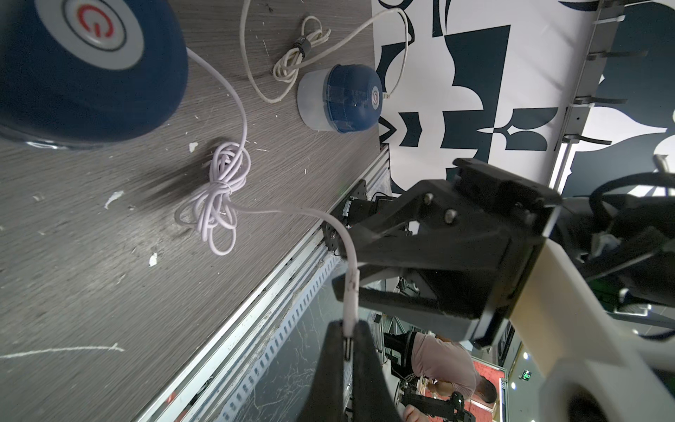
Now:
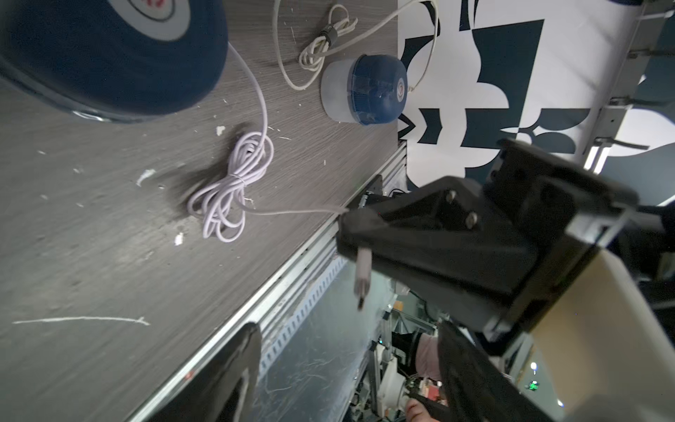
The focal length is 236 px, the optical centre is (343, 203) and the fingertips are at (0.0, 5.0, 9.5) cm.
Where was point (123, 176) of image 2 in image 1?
[90, 200]
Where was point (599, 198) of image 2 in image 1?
[535, 202]
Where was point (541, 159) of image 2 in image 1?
[489, 175]
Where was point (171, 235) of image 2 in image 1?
[145, 256]
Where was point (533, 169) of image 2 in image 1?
[484, 185]
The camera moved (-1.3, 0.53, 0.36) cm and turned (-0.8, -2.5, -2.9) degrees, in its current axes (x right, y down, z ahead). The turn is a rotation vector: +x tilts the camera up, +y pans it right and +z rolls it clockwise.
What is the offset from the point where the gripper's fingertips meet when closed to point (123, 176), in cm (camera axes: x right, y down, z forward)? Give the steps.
In image 1: (90, 200)
Lens distortion: small, but non-square pixels can throw off triangulation
Depth ~ 17.9 cm
Right of the camera = (x - centre x) * depth / focal length = (123 - 343) * 17.9 / 236 = -16.7 cm
Down from the camera = (y - centre y) * depth / focal length = (176 - 203) * 17.9 / 236 = -2.0 cm
From the fingertips = (right, down, depth) - fingertips = (-16.7, -2.0, 17.9) - (0.0, 5.0, 9.5) = (-16.7, -7.0, 8.4) cm
Between the fingers? no
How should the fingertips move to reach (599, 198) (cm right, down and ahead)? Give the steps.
In image 1: (535, 202)
Lens distortion: small
Without the rotation = (535, 202) rotated by (0.8, 2.5, 2.9) degrees = (553, 209)
Disparity in x = 553 - 599 = -46 px
Pixels from centre = 553 - 343 = 210 px
Depth = (focal length * move right - pixels from centre * move ahead) / disparity = (236 * (-1.3) - 210 * 0.36) / (-46) = (-306.8 - 75.6) / (-46) = -382.4 / (-46) = 8.3 cm
Right of the camera = (x - centre x) * depth / focal length = (599 - 343) * 8.3 / 236 = 9.0 cm
Down from the camera = (y - centre y) * depth / focal length = (198 - 203) * 8.3 / 236 = -0.2 cm
From the fingertips = (right, down, depth) - fingertips = (9.0, -0.2, 8.3) - (0.0, 5.0, 9.5) = (9.0, -5.2, -1.2) cm
Between the fingers? no
